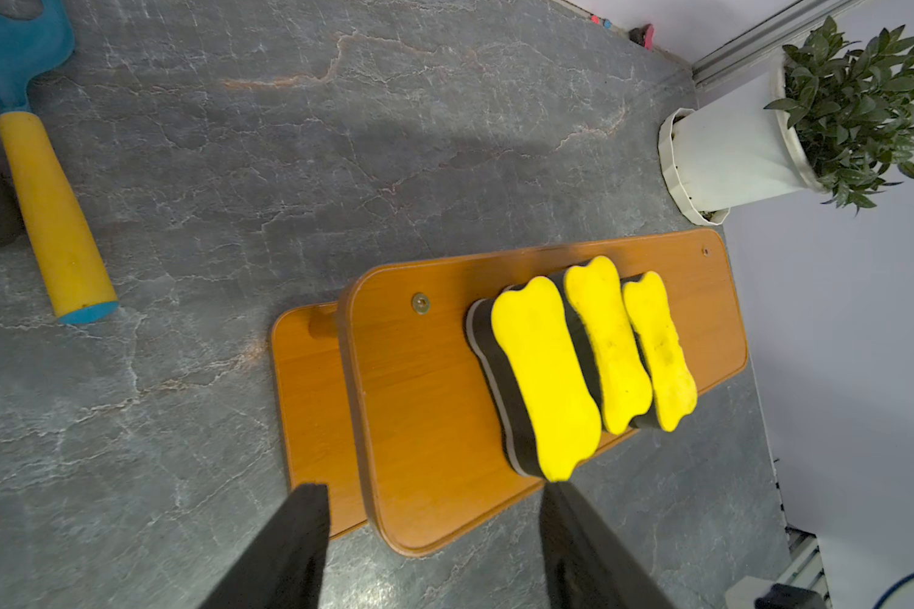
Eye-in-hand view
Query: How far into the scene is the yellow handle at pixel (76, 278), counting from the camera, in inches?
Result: Around 7.8 inches
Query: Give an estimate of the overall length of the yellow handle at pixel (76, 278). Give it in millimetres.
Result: Around 103 millimetres
